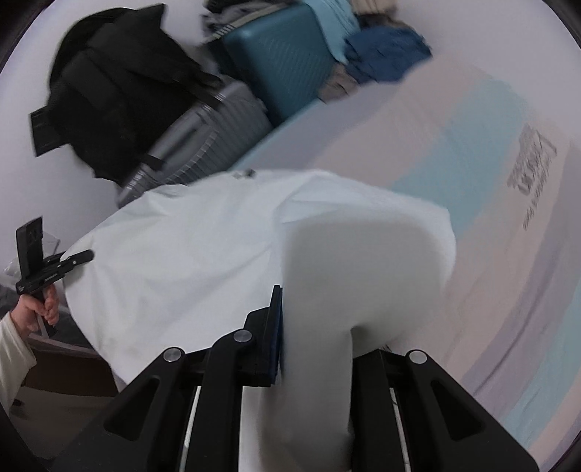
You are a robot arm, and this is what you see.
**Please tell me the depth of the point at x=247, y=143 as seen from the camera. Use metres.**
0.574 metres.

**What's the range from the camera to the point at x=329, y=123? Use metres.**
0.432 metres.

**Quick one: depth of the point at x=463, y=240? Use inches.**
11.0 inches.

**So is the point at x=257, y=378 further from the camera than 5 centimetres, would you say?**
Yes.

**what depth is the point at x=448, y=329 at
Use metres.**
0.244 metres.

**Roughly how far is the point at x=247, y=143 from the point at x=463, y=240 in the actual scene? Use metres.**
0.549 metres.

